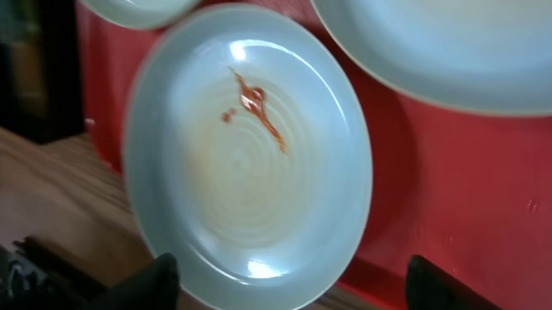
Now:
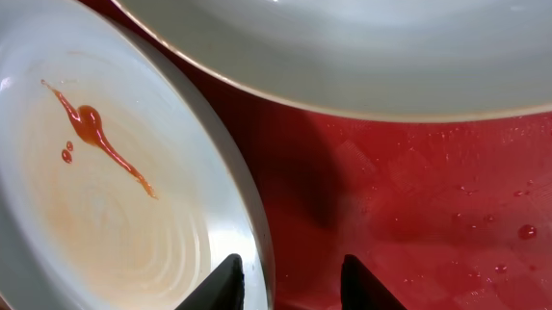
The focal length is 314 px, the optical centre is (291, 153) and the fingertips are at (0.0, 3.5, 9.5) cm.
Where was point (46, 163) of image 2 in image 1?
[206, 119]
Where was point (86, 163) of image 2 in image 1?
[240, 124]
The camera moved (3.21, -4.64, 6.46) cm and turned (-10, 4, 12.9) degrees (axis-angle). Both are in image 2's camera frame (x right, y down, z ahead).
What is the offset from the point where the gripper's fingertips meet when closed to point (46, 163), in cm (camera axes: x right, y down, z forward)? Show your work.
In image 1: (206, 119)
Lens distortion: small
Corrected for the turn = (206, 119) rotated by (10, -4, -12.9) degrees = (167, 85)
Disparity in x = 167 - 46 = 121 px
Pixels from centre = 167 - 291 = -124 px
Depth = (focal length * move right - pixels from centre * move ahead) / disparity = (314 * 3.21 - (-124) * 6.46) / 121 = (1007.94 - (-801.04)) / 121 = 1808.98 / 121 = 15.0 cm
Right of the camera ~ -11.9 cm
Down from the camera ~ 0.5 cm
From the fingertips = (right, down, depth) - fingertips = (-11.9, 0.5, 15.0) - (0.0, 3.5, 9.5) = (-11.9, -3.0, 5.5) cm
If I closed now, would that point be between the fingertips? no
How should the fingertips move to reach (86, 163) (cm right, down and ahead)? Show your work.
In image 1: (240, 124)
Lens distortion: small
Corrected for the turn = (240, 124) rotated by (10, -4, -12.9) degrees = (204, 82)
Disparity in x = 204 - 86 = 118 px
Pixels from centre = 204 - 291 = -87 px
Depth = (focal length * move right - pixels from centre * move ahead) / disparity = (314 * 3.21 - (-87) * 6.46) / 118 = (1007.94 - (-562.02)) / 118 = 1569.96 / 118 = 13.3 cm
Right of the camera = (x - centre x) * depth / focal length = (86 - 291) * 13.3 / 314 = -8.7 cm
Down from the camera = (y - centre y) * depth / focal length = (163 - 153) * 13.3 / 314 = 0.4 cm
From the fingertips = (right, down, depth) - fingertips = (-8.7, 0.4, 13.3) - (0.0, 3.5, 9.5) = (-8.7, -3.1, 3.8) cm
If I closed now, would that point be between the fingertips? no
